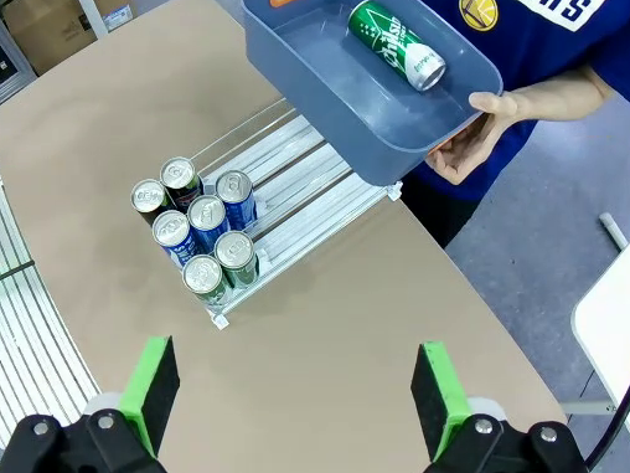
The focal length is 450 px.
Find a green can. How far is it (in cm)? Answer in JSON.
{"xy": [235, 252], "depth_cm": 57.8}
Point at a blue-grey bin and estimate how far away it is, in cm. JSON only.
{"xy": [306, 0], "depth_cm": 53.9}
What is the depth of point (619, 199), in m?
1.728
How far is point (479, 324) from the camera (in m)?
0.681
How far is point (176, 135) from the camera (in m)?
0.802
